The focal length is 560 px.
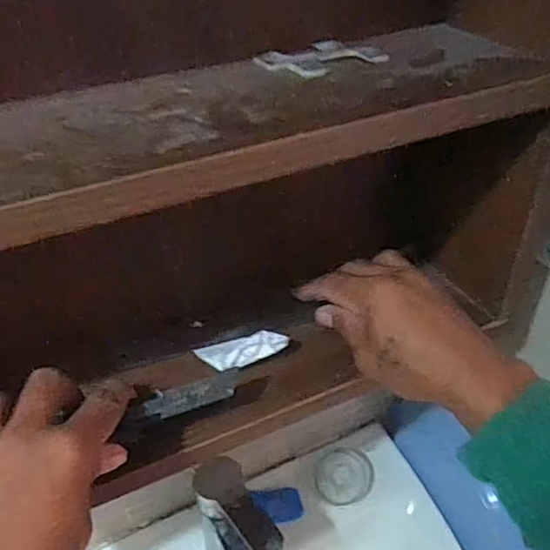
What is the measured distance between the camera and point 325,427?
28.99 inches

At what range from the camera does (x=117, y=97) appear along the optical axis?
1.052 ft

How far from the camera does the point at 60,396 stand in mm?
306

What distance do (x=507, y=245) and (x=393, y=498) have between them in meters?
0.404

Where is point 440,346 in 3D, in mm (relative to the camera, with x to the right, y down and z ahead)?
(103, 44, 344)

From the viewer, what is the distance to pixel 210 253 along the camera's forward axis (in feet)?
1.538

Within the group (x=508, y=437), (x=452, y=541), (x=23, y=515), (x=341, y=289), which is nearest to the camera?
(x=23, y=515)

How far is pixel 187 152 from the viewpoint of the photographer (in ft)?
0.864

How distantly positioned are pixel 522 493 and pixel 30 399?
0.286 m

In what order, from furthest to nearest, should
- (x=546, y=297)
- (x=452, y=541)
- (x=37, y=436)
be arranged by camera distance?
1. (x=452, y=541)
2. (x=546, y=297)
3. (x=37, y=436)

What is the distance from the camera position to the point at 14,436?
11.00 inches

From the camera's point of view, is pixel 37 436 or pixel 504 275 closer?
pixel 37 436

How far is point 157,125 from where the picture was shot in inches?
11.39

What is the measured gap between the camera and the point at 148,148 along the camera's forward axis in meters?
0.268

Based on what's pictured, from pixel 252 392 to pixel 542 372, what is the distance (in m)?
0.304

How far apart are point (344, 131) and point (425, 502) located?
54.1 centimetres

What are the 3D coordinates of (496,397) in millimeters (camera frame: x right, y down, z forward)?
(129, 71, 325)

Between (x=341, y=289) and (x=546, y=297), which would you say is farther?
(x=546, y=297)

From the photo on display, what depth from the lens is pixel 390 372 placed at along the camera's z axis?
371mm

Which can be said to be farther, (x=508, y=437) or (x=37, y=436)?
(x=508, y=437)

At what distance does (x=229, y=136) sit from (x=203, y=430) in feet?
0.710

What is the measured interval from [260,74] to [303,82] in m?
0.030

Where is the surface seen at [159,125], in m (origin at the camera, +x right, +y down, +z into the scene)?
(-0.060, -0.078, 0.290)
